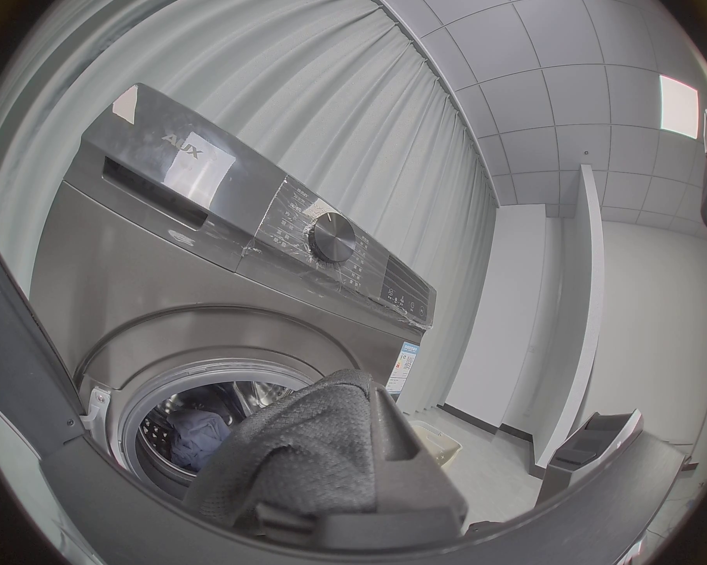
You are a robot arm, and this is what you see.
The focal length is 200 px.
Q1. Depth check: which is nearer the camera, the spot at (x=174, y=329) or the spot at (x=466, y=167)? Tell me briefly.
A1. The spot at (x=174, y=329), it seems.

Q2. The spot at (x=427, y=317) is how far from the camera (mm)? Tell me briefly.
A2. Maybe 391 millimetres.

Q3. What's the extra depth of the spot at (x=388, y=297) beyond the spot at (x=184, y=202) (mm)? Tell me briefly.
A3. I'd say 171 millimetres.

Q4. 70 millimetres — is the spot at (x=215, y=233) closer than that to the camera? (yes/no)
A4. no

Q5. Tell me the distance between the camera and the spot at (x=533, y=376). [mm] Tell me briefly.
A5. The camera is 1642 millimetres from the spot at (x=533, y=376).

Q6. I want to know how far the spot at (x=427, y=317) is from the spot at (x=533, y=376). [mm] Tell me briefly.
A6. My estimate is 2438 millimetres.

Q7. Roughly how far is the spot at (x=184, y=202) from the spot at (x=388, y=297) in the actual scene (mm)? Tell me briefly.
A7. Looks like 281 millimetres.

Q8. I'd like to know the distance between the spot at (x=174, y=329) and the spot at (x=215, y=233). [mm] Tell me briefly.
A8. About 104 millimetres.

